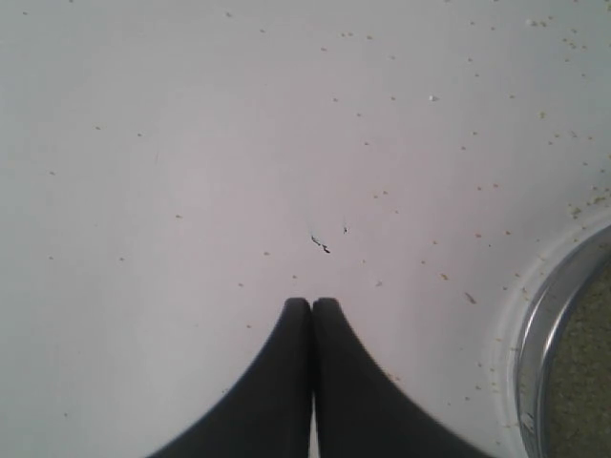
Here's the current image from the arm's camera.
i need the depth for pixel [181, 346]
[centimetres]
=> 27.6
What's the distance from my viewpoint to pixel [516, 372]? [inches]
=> 10.3
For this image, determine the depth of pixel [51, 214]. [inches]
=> 11.1
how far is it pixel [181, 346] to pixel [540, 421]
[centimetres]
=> 19.2
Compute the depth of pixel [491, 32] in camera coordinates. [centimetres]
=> 26.8
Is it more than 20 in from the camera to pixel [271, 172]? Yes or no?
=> No
